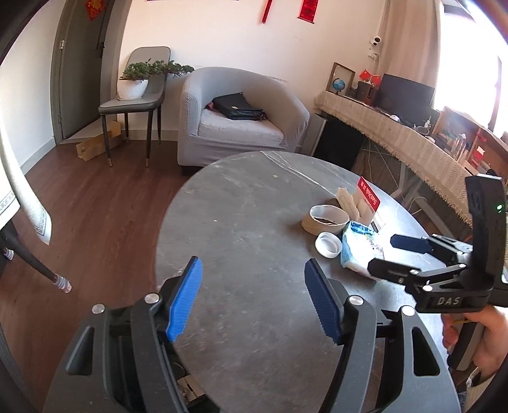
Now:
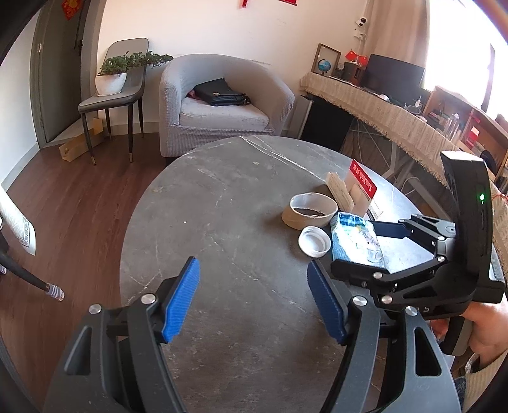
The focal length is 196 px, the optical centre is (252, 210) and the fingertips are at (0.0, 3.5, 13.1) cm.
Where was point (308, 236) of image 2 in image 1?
[323, 240]
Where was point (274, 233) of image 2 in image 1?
[291, 235]
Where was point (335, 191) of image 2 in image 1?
[343, 204]
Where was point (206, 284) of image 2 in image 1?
[233, 271]
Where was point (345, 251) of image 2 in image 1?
[353, 254]
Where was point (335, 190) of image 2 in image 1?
[344, 203]
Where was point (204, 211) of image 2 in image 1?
[231, 212]
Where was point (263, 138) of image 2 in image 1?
[280, 153]
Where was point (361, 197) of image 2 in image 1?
[366, 209]
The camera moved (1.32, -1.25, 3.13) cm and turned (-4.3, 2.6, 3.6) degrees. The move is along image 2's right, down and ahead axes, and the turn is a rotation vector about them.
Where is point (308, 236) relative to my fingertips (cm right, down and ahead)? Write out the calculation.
In image 1: (323, 240)
Lens distortion: small
Without the rotation = (323, 240) rotated by (4.3, -2.6, -3.6) degrees = (314, 221)
Shift in y = 221 - 236 = -15 px
Pixels from centre = 221 - 210 = 11 px
Depth = (focal length * move down - pixels from centre * move ahead) / shift = (196 * (-1.25) - 11 * 3.13) / (-15) = (-245 - 34.43) / (-15) = -279.43 / (-15) = 18.6 cm
Right of the camera: about 5.5 cm
Down from the camera: about 2.5 cm
Offset = (right, down, depth) - fingertips = (5.5, 2.5, 18.6) - (0.0, 3.5, 13.1) = (5.5, -1.0, 5.5) cm
Between the fingers? no
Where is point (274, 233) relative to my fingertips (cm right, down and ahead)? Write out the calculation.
In image 1: (291, 235)
Lens distortion: small
Without the rotation = (291, 235) rotated by (4.3, -2.6, -3.6) degrees = (283, 218)
Shift in y = 218 - 233 = -15 px
Pixels from centre = 218 - 210 = 8 px
Depth = (focal length * move down - pixels from centre * move ahead) / shift = (196 * (-1.25) - 8 * 3.13) / (-15) = (-245 - 25.04) / (-15) = -270.04 / (-15) = 18.0 cm
Right of the camera = (x - centre x) * depth / focal length = (274 - 252) * 18.0 / 196 = 2.0 cm
Down from the camera = (y - centre y) * depth / focal length = (233 - 210) * 18.0 / 196 = 2.1 cm
Offset = (right, down, depth) - fingertips = (2.0, 2.1, 18.0) - (0.0, 3.5, 13.1) = (2.0, -1.4, 4.9) cm
Between the fingers? no
